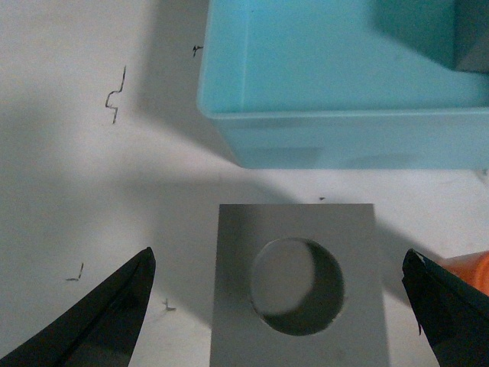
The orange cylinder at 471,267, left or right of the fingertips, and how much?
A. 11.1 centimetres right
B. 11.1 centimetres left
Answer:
A
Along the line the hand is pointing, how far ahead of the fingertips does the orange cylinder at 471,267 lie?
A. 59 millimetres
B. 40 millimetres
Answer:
B
